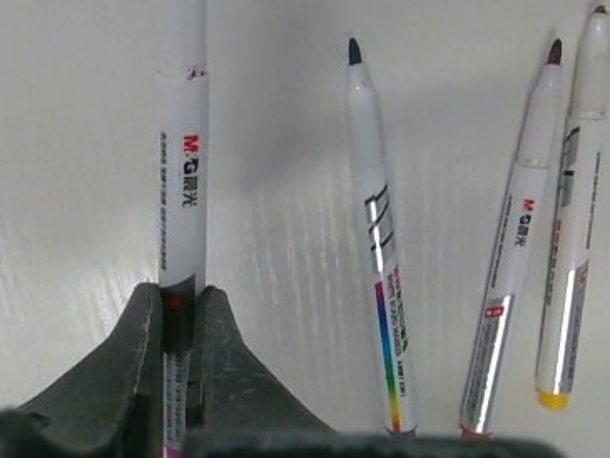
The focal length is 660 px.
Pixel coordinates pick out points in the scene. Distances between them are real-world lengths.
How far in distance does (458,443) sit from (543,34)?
7.13 inches

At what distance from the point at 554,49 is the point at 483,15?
2.3cm

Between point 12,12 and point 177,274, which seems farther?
point 12,12

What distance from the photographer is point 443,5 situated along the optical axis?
0.605 ft

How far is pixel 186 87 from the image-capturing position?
0.114 m

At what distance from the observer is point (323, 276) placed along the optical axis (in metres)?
0.206

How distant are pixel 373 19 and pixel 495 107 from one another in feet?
0.149

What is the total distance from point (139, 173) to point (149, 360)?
9.5 cm

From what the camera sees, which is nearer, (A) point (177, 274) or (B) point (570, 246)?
(A) point (177, 274)

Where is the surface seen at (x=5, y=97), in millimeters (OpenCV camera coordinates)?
(-81, -36, 168)

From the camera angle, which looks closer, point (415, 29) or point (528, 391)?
point (415, 29)

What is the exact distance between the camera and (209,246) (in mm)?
195

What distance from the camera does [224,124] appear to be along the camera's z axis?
0.600 ft

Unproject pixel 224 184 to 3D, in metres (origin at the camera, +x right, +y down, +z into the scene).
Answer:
(-0.024, -0.013, 0.189)

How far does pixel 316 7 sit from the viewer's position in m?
0.177

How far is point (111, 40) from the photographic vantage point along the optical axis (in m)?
0.169

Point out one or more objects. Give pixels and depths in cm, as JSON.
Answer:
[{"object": "white pen", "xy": [181, 117], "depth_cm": 11.6}]

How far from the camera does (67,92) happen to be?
0.171 metres
